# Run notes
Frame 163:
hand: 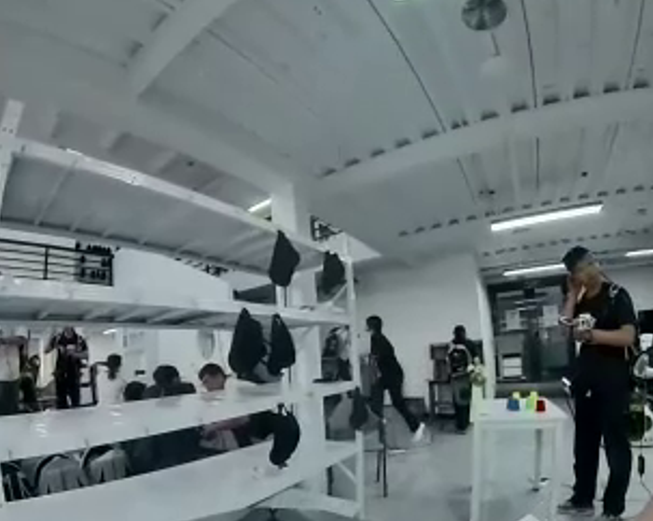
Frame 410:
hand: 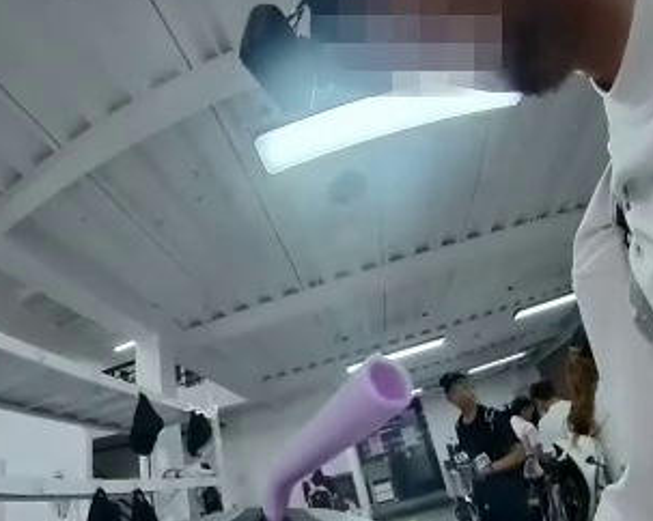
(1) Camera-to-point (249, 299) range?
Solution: 2.78m
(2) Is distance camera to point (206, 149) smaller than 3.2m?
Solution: Yes
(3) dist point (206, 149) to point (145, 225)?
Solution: 0.62m
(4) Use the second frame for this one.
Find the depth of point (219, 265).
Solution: 2.32m
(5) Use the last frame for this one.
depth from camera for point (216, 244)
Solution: 2.14m
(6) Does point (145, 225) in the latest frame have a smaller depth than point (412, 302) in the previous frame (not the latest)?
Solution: Yes
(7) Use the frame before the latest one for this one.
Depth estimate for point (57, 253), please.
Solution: 4.86m
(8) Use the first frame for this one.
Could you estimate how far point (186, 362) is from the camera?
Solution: 4.29m
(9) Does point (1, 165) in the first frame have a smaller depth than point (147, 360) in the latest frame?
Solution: Yes
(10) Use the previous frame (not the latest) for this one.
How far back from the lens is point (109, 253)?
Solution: 5.90m
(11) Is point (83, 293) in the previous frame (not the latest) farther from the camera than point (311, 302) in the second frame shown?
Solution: No
